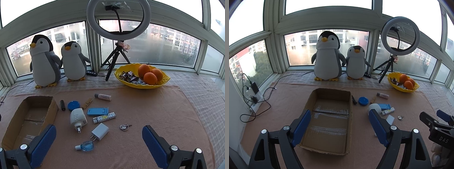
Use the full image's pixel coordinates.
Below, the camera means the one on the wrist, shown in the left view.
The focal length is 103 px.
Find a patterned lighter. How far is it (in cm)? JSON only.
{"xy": [104, 117], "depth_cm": 35.3}
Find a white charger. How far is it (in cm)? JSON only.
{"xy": [100, 131], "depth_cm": 30.2}
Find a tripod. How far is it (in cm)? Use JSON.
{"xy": [118, 14], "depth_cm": 35.7}
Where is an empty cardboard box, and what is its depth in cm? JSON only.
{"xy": [52, 110], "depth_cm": 34.7}
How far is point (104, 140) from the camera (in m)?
0.300
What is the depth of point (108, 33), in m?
0.387
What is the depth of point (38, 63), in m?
0.461
